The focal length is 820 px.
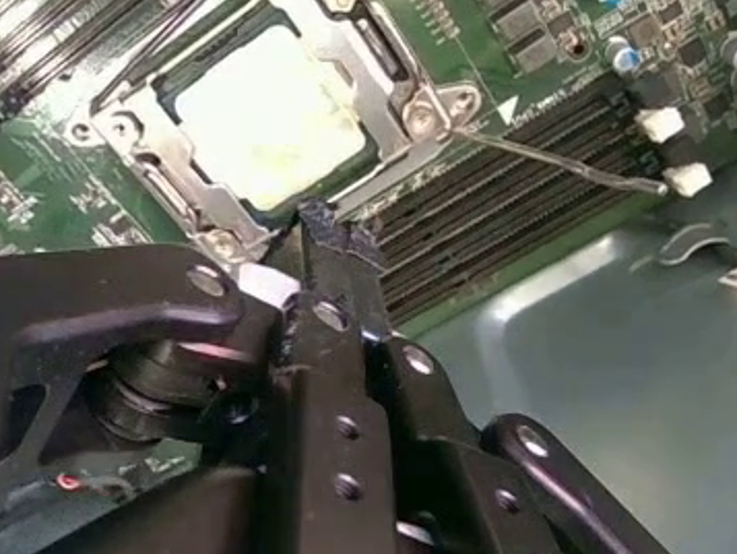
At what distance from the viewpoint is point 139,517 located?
0.073 m

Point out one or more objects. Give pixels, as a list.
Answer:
- thin silvery wire locking lever (566, 162)

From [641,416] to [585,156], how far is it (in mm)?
78

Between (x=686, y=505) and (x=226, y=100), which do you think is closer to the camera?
(x=686, y=505)

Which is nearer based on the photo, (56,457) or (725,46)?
(56,457)

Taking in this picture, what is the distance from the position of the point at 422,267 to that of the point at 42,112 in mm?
123

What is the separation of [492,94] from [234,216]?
8.1cm

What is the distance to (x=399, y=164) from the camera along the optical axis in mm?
242

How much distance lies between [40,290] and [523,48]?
169 mm

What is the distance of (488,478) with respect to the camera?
9.7cm

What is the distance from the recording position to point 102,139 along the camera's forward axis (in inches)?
9.08

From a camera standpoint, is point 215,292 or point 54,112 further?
point 54,112

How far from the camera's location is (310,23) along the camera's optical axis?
0.702ft

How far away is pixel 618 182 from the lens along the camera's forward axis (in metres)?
0.248

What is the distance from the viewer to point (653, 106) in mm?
229

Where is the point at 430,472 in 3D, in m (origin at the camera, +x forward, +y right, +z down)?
(0.099, 0.007, 0.023)

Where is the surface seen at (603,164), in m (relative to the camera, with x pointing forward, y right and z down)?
(0.248, 0.067, -0.032)

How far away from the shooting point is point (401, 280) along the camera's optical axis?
26.4cm
